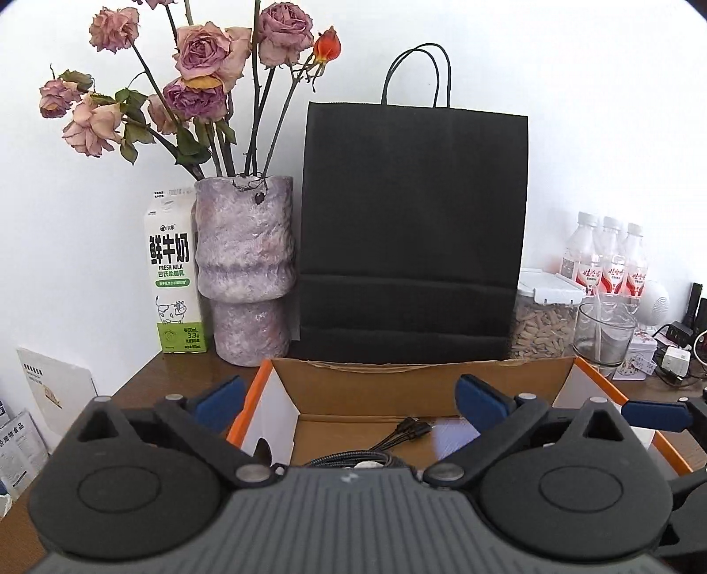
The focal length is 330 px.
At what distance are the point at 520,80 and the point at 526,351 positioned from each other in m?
0.401

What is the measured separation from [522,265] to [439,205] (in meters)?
0.215

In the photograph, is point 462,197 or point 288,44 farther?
point 462,197

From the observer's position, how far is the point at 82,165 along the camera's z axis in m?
0.452

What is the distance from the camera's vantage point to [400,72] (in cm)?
38.7

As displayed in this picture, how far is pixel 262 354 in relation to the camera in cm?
41.2

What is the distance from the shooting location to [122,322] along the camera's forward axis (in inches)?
21.45

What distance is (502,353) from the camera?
377mm

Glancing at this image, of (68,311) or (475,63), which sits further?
(68,311)

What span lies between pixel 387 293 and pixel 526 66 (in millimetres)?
421

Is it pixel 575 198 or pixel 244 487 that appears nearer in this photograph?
pixel 244 487

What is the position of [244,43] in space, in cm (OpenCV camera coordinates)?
(-10.0, -23.7, 23.2)

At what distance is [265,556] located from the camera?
0.037m

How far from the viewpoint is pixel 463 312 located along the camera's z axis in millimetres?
371

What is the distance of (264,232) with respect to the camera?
1.187 feet

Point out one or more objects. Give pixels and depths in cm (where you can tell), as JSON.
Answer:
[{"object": "cardboard box", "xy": [376, 380], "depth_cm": 30.2}, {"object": "black paper bag", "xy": [411, 229], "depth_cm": 35.5}, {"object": "milk carton", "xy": [175, 273], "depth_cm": 40.0}, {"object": "black braided cable", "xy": [398, 437]}]

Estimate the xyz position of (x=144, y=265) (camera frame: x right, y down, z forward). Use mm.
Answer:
(-367, -54, 503)

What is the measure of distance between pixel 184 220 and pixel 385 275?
0.268 m
